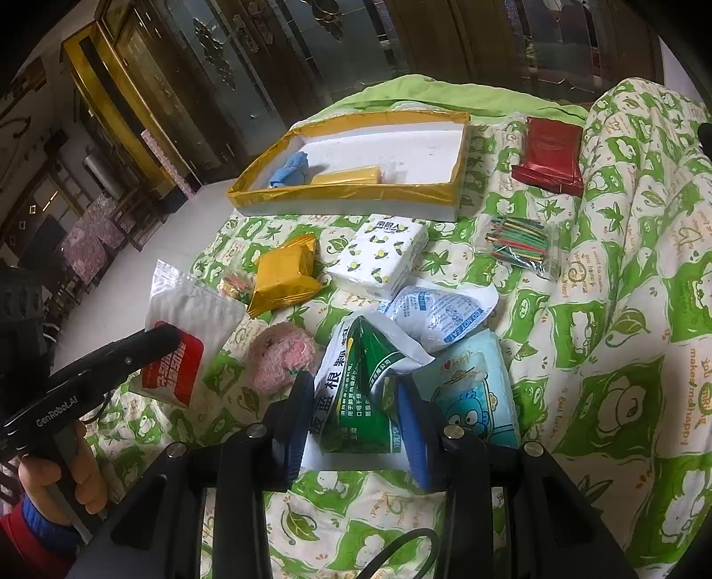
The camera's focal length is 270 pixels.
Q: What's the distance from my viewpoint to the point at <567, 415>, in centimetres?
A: 9.4 centimetres
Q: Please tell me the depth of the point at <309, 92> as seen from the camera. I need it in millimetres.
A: 1026 millimetres
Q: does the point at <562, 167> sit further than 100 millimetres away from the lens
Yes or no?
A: Yes
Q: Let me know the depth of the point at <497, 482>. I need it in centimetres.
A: 6.1 centimetres
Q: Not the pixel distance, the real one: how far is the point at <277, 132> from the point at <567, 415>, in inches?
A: 69.5 inches
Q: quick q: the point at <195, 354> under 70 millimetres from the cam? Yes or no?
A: No
